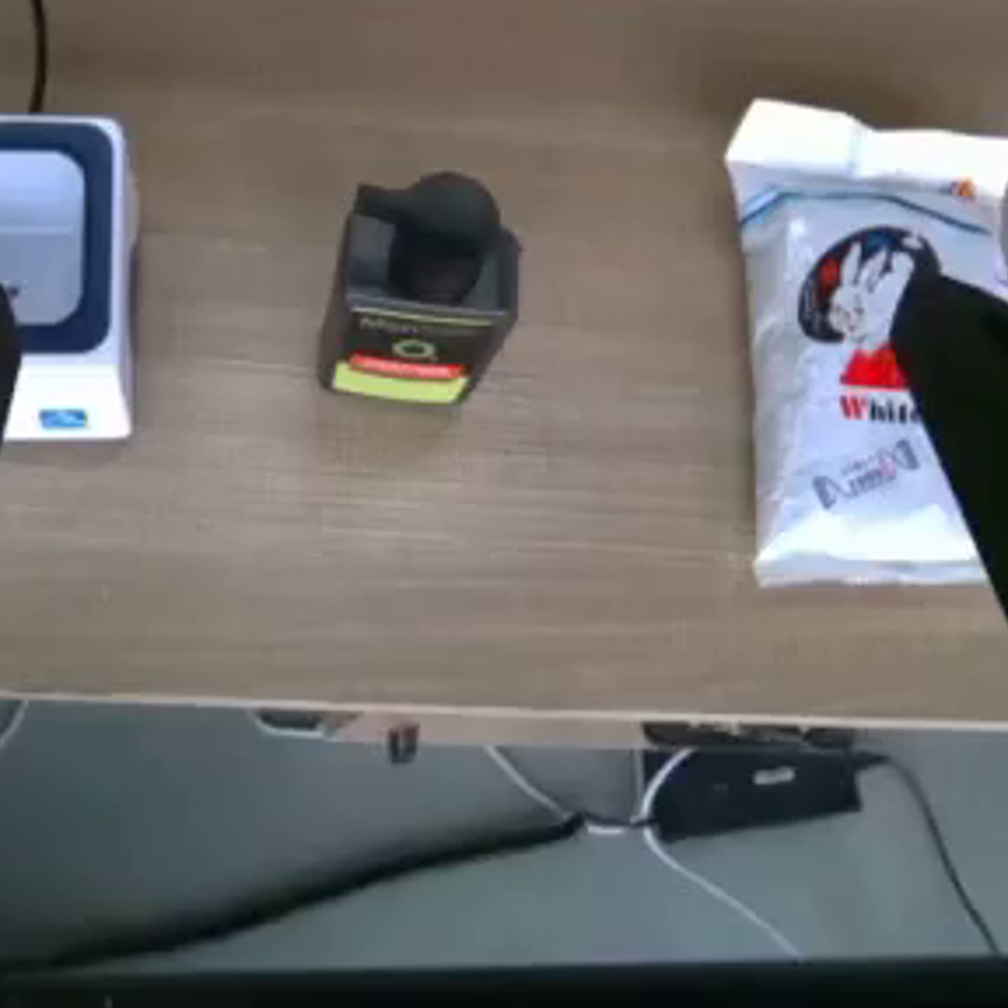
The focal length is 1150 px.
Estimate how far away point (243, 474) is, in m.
0.464
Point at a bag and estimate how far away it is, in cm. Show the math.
Position in the image: (866, 204)
Edges: (831, 578), (881, 133)
Size in the image = sqrt((881 - 831)^2 + (578 - 133)^2) = 448 px
Actual size: about 20.1 cm
Distance from the camera = focal length * actual size / size in the image = 1150 * 20.1 / 448 = 51.6 cm
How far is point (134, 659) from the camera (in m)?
0.435
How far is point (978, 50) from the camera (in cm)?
58.8
